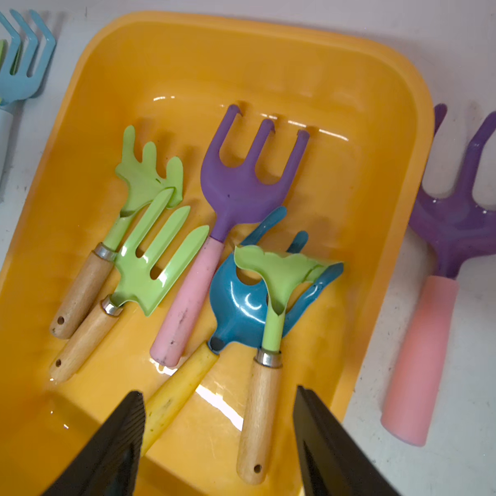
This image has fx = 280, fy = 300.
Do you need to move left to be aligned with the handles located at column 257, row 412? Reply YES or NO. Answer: NO
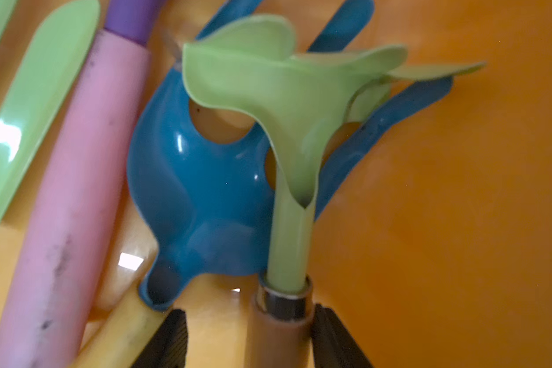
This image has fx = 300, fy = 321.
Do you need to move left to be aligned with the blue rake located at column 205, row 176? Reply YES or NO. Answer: YES
